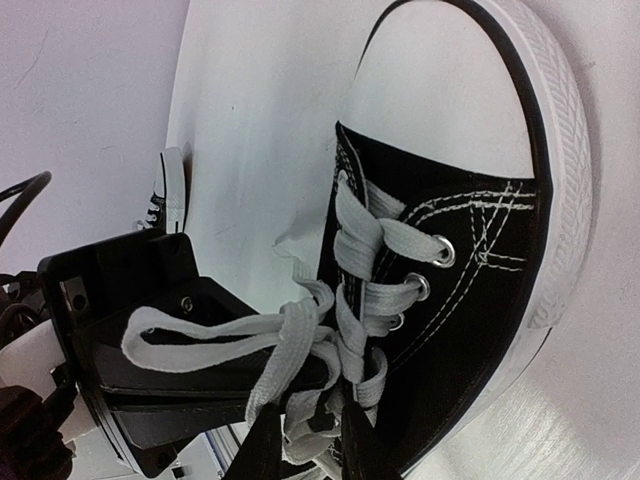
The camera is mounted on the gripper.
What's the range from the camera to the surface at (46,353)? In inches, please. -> I'd say 4.1 inches.
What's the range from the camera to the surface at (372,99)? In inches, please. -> I'd say 3.7 inches.
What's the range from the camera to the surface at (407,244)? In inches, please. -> I'd say 3.5 inches.
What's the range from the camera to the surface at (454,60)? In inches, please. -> I'd say 2.8 inches.
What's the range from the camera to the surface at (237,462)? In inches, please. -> I'd say 2.5 inches.
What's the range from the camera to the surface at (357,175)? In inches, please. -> I'd say 3.9 inches.
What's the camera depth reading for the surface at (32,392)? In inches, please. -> Roughly 3.0 inches.
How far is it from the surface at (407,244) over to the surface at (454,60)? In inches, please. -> 1.9 inches or so.
